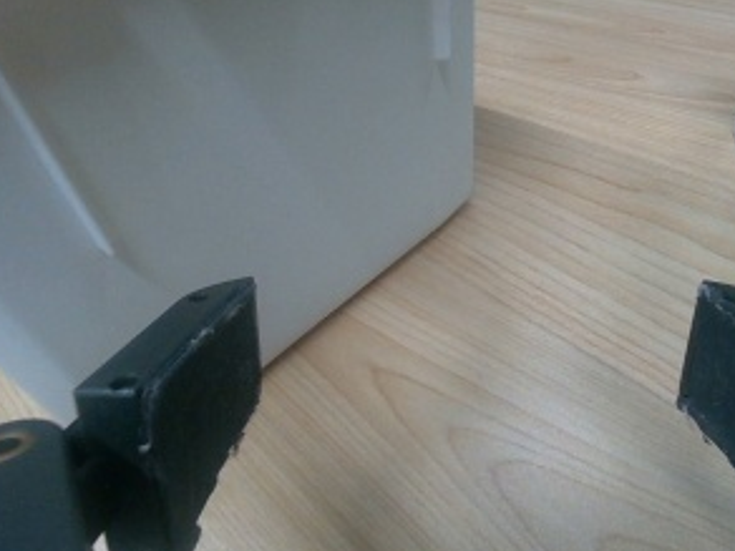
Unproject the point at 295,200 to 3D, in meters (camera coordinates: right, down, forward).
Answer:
(-0.019, -0.020, 0.149)

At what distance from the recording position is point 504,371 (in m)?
0.158

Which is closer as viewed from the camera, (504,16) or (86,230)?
(86,230)

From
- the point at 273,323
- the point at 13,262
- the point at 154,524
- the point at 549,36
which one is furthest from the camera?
the point at 549,36

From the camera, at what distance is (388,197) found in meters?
0.175

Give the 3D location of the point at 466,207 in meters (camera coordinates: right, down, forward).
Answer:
(0.040, -0.027, 0.217)

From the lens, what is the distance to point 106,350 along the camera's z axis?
0.129 metres

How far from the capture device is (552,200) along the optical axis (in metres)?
0.212

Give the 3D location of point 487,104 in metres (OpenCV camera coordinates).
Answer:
(0.062, -0.088, 0.279)

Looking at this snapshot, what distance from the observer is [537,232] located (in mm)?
200

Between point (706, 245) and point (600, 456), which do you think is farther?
point (706, 245)

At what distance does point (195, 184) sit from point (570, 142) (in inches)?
7.01

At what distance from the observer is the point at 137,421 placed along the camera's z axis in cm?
6.5

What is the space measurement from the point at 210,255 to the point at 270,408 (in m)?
0.051

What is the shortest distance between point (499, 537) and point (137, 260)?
104mm

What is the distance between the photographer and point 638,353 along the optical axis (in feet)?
0.506

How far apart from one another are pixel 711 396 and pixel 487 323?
0.299 ft

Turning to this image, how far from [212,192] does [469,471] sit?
93mm

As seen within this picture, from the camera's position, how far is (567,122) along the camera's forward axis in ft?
0.833

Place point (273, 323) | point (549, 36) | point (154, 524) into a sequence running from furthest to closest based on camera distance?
point (549, 36)
point (273, 323)
point (154, 524)

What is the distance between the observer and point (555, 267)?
185 mm

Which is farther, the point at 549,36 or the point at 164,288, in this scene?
the point at 549,36

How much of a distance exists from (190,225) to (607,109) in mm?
214
